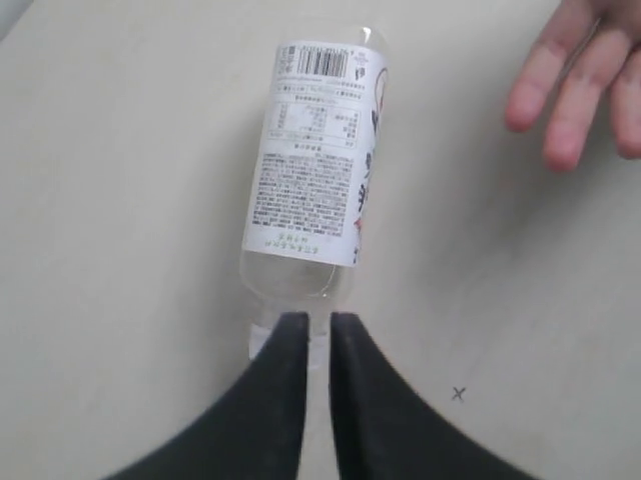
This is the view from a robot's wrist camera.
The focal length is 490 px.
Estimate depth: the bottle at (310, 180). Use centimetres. I'd estimate 24.3 centimetres.
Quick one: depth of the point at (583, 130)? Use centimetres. It's roughly 20.9 centimetres from the lens.
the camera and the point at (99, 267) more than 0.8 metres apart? No.
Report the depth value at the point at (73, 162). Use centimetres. I'd say 33.1 centimetres.
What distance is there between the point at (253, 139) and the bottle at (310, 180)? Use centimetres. Close to 8.8 centimetres.
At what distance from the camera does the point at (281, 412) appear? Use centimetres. I'd estimate 8.3 centimetres.
